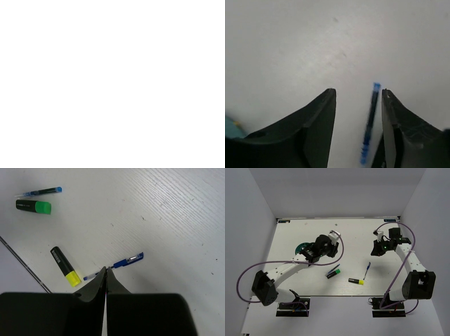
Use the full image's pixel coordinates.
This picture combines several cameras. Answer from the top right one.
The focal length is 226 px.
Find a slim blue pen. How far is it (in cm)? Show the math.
Location: (370, 122)
Endpoints: (362, 164), (377, 83)
Size in the image = √((377 − 362)² + (164 − 83)²) = 82 px
True size ≈ 11.4 cm
Distance from the camera = focal length × true size / size in the image = 226 × 11.4 / 82 = 31.4 cm
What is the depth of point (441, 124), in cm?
31.9
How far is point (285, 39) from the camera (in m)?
0.319
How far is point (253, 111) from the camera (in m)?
0.310
